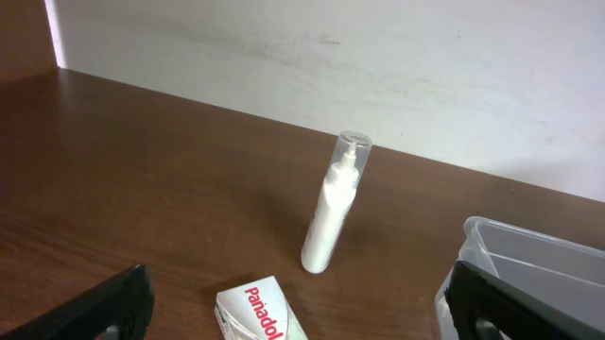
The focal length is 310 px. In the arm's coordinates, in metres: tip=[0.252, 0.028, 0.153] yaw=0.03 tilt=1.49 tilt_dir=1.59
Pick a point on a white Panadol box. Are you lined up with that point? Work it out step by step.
White Panadol box: at (255, 314)
Going straight down, the gripper lands: below the picture
Error right in the picture ~ -0.007 m
Error up in the picture ~ 0.076 m
Picture right, in the arm's axes = (cos(yaw), sin(yaw)) = (cos(0.03), sin(0.03)) = (1.000, 0.030)
Picture up, in the arm's axes = (-sin(yaw), cos(yaw)) = (-0.030, 1.000)
Move = error right * picture right + error up * picture up = -0.007 * (1.000, 0.030) + 0.076 * (-0.030, 1.000) = (-0.009, 0.076) m
Target = tip + move = (0.252, 0.028) + (-0.009, 0.076) = (0.243, 0.104) m
Distance to move = sqrt((-0.009)**2 + 0.076**2) = 0.077 m
Lined up (within 0.02 m)? 0.077 >= 0.02, so no
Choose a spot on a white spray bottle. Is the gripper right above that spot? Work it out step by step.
White spray bottle: at (354, 144)
Going straight down, the gripper lands: below the picture
Error right in the picture ~ 0.048 m
Error up in the picture ~ 0.167 m
Picture right, in the arm's axes = (cos(yaw), sin(yaw)) = (cos(0.03), sin(0.03)) = (1.000, 0.030)
Picture up, in the arm's axes = (-sin(yaw), cos(yaw)) = (-0.030, 1.000)
Move = error right * picture right + error up * picture up = 0.048 * (1.000, 0.030) + 0.167 * (-0.030, 1.000) = (0.043, 0.168) m
Target = tip + move = (0.252, 0.028) + (0.043, 0.168) = (0.295, 0.196) m
Distance to move = sqrt(0.043**2 + 0.168**2) = 0.173 m
Lined up (within 0.02 m)? 0.173 >= 0.02, so no
